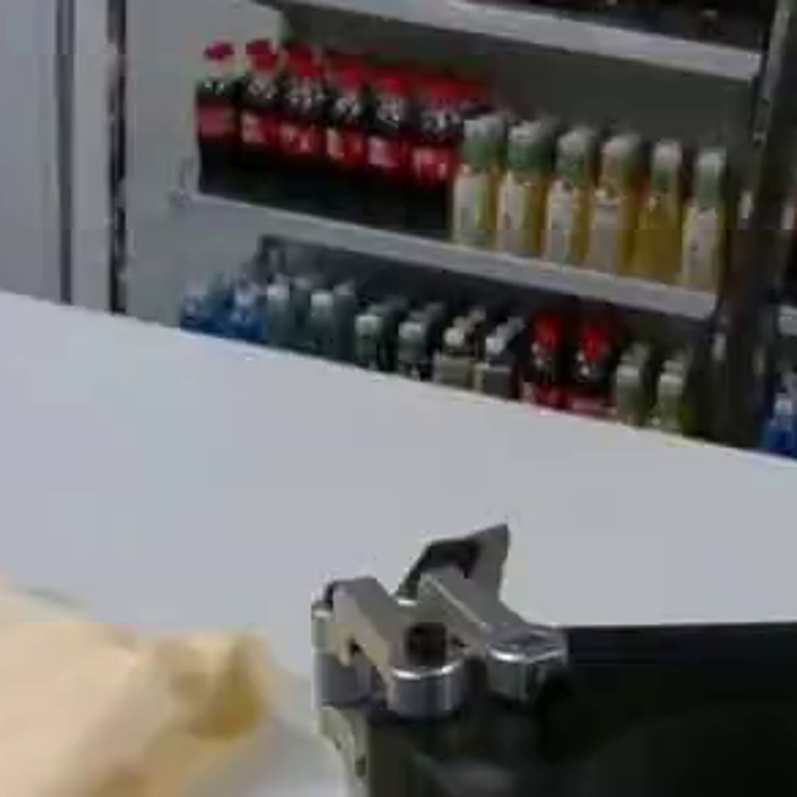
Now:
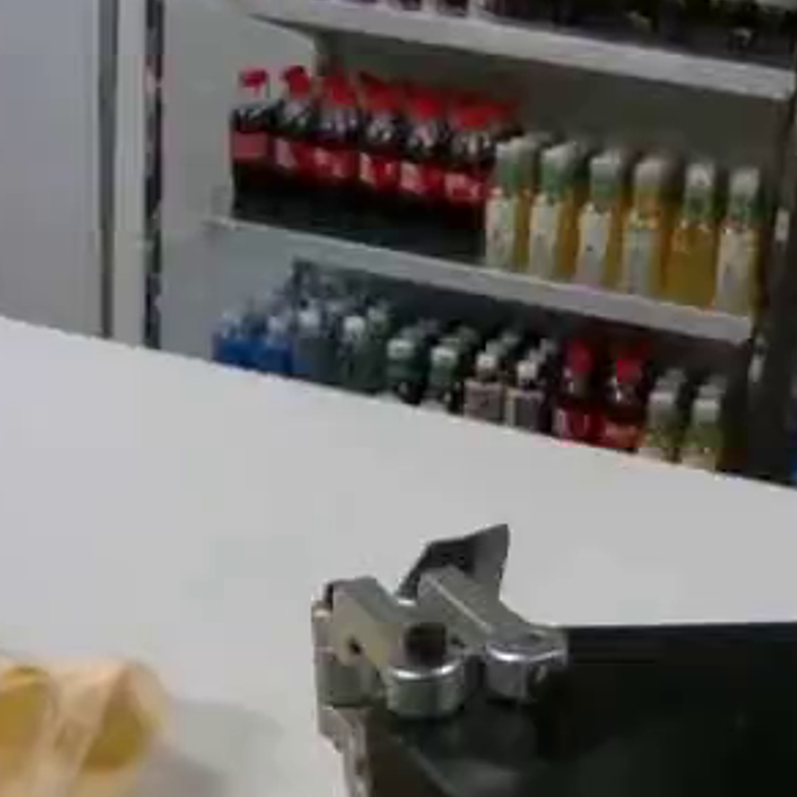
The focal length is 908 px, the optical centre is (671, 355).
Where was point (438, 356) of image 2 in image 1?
[406, 331]
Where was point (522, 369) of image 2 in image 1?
[490, 344]
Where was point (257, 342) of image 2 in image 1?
[225, 317]
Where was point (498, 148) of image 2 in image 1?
[466, 125]
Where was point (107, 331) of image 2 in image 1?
[67, 307]
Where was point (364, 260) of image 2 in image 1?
[331, 236]
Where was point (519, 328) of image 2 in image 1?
[486, 304]
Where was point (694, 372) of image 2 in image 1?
[658, 348]
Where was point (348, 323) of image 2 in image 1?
[315, 298]
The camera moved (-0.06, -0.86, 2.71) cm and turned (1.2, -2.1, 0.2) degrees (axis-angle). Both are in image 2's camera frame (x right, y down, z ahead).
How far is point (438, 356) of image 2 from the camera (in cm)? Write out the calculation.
Match in image 1: (406, 331)
Lens distortion: small
With the camera's turn undone = (406, 331) rotated by (-1.2, 2.1, -0.2) degrees = (442, 351)
Disparity in y = 351 − 356 = -5 px, too small to triangulate
Depth ≈ 143.7 cm
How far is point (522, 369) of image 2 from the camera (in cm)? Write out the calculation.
Match in image 1: (490, 344)
Lens distortion: small
With the camera's turn undone = (490, 344) rotated by (-1.2, 2.1, -0.2) degrees = (524, 364)
Disparity in y = 364 − 369 = -5 px, too small to triangulate
Depth ≈ 142.6 cm
